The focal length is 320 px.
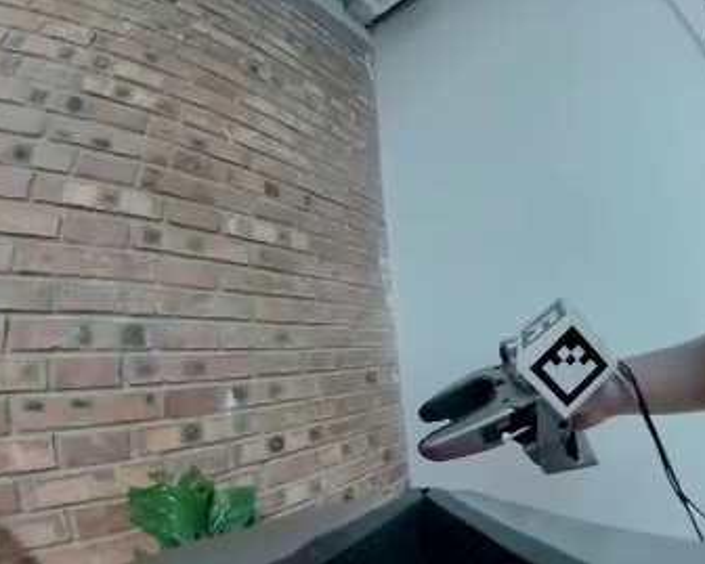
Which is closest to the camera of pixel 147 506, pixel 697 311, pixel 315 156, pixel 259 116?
pixel 147 506

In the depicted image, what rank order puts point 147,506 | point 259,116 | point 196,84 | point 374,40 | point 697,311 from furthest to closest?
point 374,40 > point 259,116 > point 196,84 > point 697,311 > point 147,506

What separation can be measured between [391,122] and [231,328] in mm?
950

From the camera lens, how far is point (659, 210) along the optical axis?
51.0 centimetres

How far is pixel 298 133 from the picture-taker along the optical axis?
90.2 cm

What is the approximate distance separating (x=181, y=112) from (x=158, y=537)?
0.797 meters

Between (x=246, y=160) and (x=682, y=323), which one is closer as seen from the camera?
(x=682, y=323)

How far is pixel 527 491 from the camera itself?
611mm

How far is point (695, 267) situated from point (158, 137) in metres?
1.153

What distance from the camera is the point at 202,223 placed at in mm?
650

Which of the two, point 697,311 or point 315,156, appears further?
point 315,156

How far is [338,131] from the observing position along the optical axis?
1.029m

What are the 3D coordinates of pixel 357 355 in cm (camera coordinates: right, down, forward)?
(1.1, 20.0, 85.5)

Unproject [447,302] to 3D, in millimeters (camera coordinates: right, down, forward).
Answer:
(272, 57, 878)

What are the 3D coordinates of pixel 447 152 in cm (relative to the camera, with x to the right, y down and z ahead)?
(28.9, -42.2, 96.1)

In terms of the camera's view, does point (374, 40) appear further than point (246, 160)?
Yes

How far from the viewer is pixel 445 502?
86mm

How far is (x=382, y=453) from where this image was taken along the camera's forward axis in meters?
0.822

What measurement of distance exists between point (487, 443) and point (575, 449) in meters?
0.102

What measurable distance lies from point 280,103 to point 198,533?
99.8cm

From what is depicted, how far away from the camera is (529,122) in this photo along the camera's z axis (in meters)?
0.776

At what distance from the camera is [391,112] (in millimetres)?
1176

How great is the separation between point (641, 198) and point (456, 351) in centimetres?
61.7
